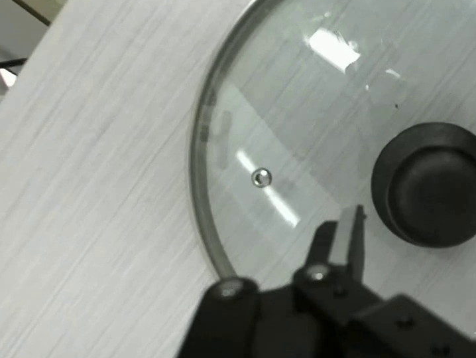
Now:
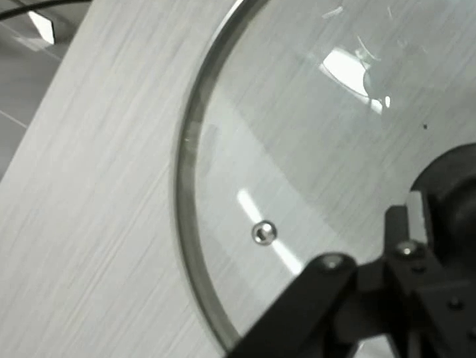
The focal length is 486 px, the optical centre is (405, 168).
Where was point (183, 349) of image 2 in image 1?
out of view
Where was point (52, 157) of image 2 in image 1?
out of view
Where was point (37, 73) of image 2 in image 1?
out of view
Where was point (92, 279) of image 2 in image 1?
out of view
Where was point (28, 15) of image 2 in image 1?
out of view
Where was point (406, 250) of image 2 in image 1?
on the gripper
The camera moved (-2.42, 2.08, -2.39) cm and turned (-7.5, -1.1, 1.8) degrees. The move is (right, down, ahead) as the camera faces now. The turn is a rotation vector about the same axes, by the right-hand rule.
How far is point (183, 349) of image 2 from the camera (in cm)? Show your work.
Match in image 1: out of view, so can't triangulate
Depth: about 34.0 cm
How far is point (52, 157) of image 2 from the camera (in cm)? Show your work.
Match in image 1: out of view, so can't triangulate
Depth: about 29.3 cm
